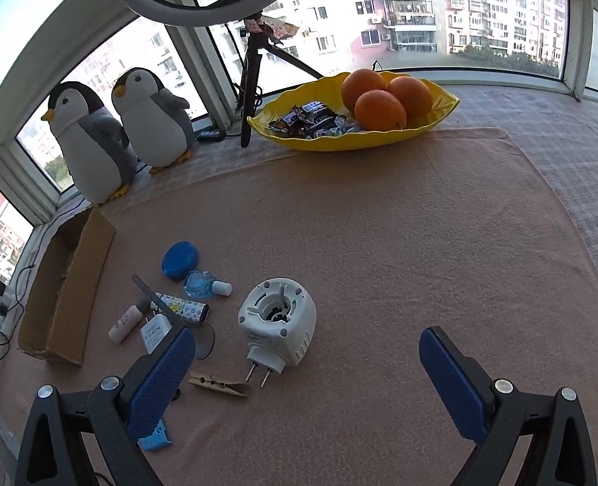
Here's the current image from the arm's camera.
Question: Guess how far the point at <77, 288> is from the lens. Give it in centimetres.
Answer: 29.7 cm

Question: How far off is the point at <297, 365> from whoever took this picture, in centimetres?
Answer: 21.4 cm

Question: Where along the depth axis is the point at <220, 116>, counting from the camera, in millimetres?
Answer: 475 mm

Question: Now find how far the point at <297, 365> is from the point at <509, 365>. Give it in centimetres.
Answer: 18.7 cm

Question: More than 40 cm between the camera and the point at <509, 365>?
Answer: No

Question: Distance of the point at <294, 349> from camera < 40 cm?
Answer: Yes

